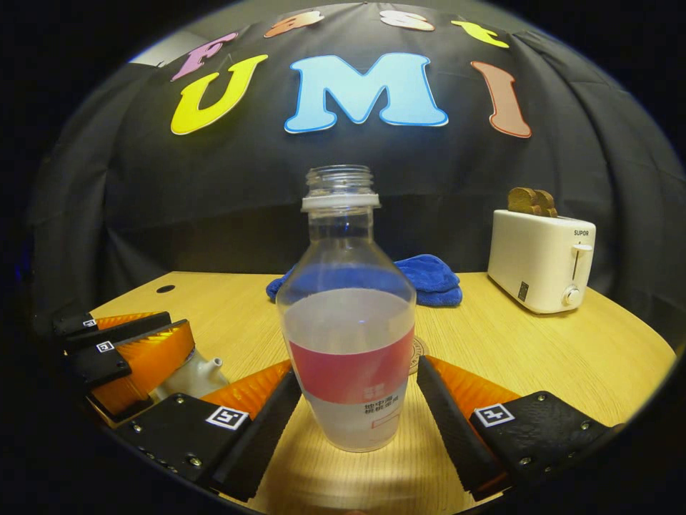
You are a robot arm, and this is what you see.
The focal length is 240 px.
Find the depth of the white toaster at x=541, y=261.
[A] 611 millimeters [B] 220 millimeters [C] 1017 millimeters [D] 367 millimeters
B
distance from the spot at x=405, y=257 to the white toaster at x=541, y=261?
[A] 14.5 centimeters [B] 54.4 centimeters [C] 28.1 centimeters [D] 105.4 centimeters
C
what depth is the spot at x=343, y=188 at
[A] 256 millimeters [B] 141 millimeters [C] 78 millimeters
C
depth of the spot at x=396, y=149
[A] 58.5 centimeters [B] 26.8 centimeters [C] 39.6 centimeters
C
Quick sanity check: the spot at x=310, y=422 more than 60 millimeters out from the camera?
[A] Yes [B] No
A
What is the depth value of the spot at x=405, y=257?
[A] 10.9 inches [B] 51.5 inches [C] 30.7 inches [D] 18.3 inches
D
